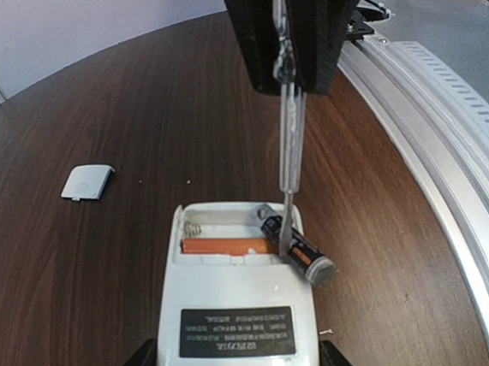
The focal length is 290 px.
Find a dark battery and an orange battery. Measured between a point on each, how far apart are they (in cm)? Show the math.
Dark battery: at (308, 260), depth ≈ 9.2 cm
Orange battery: at (192, 245), depth ≈ 11.2 cm
Offset across the image ≈ 4.1 cm
Depth offset = 11.2 - 9.2 = 2.0 cm
Total distance = sqrt(offset across the image^2 + depth offset^2) = sqrt(4.1^2 + 2.0^2) = 4.6 cm
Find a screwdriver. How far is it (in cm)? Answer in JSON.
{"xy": [293, 97], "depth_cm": 8.1}
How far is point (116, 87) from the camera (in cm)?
34.4
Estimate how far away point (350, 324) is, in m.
0.127
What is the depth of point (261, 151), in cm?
20.9
